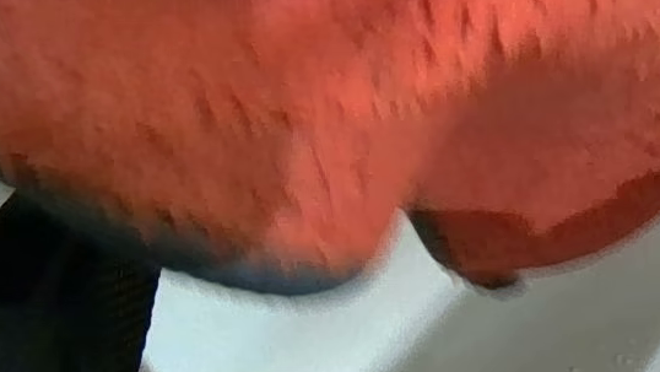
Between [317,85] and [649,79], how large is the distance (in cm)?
4.8

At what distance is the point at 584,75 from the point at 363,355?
1.050 feet

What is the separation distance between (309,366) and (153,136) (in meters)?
0.322

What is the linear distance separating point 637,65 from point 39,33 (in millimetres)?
65

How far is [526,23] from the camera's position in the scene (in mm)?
78

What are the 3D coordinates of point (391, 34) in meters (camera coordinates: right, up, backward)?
(0.006, 0.014, -0.074)

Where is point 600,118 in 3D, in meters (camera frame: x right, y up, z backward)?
(0.036, 0.009, -0.102)

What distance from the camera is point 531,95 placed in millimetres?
90

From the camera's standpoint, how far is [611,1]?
3.21 inches

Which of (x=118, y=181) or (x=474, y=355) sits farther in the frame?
(x=474, y=355)

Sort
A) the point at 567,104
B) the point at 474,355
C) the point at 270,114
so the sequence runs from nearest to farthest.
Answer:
the point at 270,114 → the point at 567,104 → the point at 474,355

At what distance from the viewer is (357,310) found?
400mm

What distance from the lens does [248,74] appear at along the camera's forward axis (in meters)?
0.072

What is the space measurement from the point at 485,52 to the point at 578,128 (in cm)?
3.3

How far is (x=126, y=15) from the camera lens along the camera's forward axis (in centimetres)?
7.4

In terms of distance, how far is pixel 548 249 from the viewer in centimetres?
13.2

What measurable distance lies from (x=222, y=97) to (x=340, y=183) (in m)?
0.013

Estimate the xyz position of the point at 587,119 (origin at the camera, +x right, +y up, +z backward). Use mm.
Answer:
(34, 9, -101)

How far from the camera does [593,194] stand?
0.121 m

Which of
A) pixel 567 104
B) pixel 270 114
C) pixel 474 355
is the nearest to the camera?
pixel 270 114

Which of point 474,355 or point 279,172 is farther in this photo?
point 474,355

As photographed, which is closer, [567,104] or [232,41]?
[232,41]

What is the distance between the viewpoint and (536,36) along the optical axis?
7.9 centimetres
